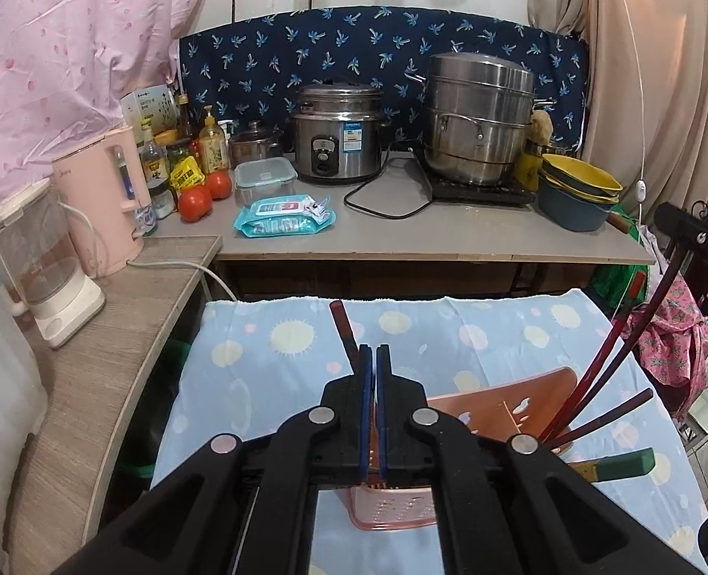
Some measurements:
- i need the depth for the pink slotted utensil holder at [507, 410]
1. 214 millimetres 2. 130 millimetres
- 1. 214 millimetres
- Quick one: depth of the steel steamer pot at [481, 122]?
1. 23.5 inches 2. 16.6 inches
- 1. 23.5 inches
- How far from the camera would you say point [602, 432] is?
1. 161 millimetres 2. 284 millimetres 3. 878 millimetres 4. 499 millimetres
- 2. 284 millimetres
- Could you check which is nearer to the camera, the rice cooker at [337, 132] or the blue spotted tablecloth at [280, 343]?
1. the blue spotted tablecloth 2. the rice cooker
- 1. the blue spotted tablecloth
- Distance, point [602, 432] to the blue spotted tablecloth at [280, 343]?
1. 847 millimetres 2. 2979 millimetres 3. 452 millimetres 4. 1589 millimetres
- 3. 452 millimetres
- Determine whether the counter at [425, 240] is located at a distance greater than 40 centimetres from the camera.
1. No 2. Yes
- 2. Yes
